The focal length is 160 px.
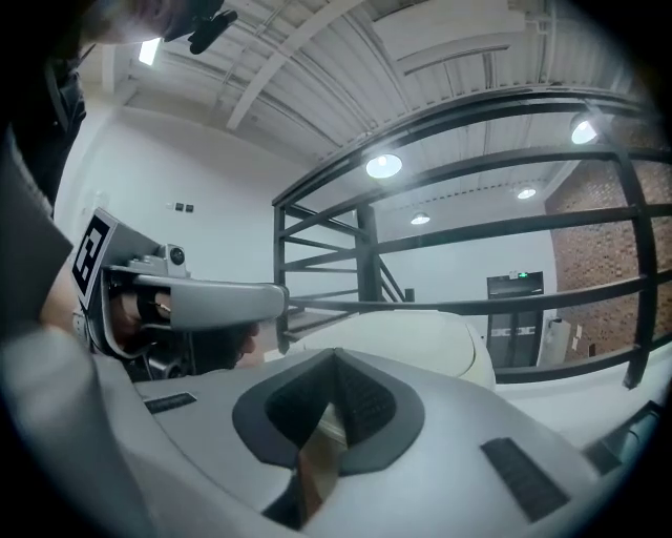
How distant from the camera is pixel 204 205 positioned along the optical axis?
1.73 m

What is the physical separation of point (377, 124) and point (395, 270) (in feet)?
14.76

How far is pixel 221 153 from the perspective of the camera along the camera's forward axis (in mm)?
1853

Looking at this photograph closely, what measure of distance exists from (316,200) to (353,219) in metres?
1.30

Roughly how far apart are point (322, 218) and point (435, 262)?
5.17 m

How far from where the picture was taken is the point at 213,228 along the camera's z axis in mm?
1822

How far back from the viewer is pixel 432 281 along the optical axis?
184.79 inches

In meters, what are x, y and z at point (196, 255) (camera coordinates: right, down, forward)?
(-1.773, -0.157, 1.646)

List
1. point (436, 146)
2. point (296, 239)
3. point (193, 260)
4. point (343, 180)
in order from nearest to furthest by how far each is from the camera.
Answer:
point (296, 239), point (193, 260), point (436, 146), point (343, 180)

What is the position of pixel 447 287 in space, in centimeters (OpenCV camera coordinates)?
(351.9, 60.4, 436.5)

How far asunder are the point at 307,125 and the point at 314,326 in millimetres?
3331

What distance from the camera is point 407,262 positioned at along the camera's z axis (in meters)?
5.29

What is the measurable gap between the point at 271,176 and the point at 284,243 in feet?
7.57

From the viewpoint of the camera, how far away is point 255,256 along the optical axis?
7.328 feet

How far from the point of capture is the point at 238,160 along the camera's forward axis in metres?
2.08

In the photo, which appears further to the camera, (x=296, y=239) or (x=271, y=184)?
(x=271, y=184)

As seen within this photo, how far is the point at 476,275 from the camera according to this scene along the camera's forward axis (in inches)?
155.79

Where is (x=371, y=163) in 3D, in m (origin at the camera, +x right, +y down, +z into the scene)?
(0.535, -1.581, 2.112)

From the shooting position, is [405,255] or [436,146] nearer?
[436,146]

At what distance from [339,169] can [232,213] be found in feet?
6.83

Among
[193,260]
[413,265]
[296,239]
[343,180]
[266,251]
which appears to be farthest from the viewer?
[413,265]

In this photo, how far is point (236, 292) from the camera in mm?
97

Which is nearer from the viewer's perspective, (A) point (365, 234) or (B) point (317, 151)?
(A) point (365, 234)
